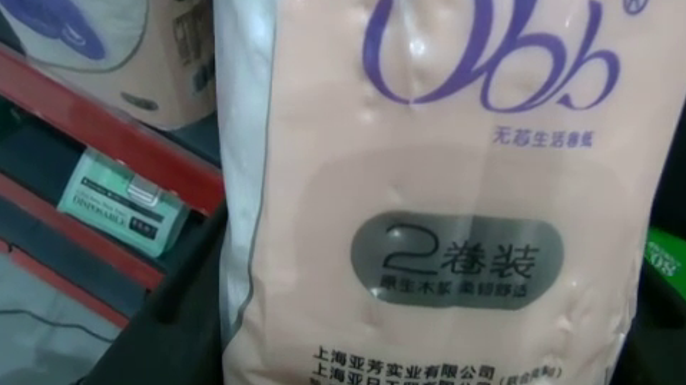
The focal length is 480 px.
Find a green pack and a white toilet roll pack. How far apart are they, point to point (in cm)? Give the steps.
Green pack: pixel (110, 199), depth ≈ 69.9 cm
White toilet roll pack: pixel (103, 3), depth ≈ 25.1 cm
Gap across the image ≈ 25.7 cm
Depth gap = 69.9 − 25.1 = 44.8 cm
Distance = √(gap across the image² + depth gap²) = √(25.7² + 44.8²) = 51.6 cm
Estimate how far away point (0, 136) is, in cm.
74.7
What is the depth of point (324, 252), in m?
0.071
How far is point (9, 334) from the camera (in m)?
1.061
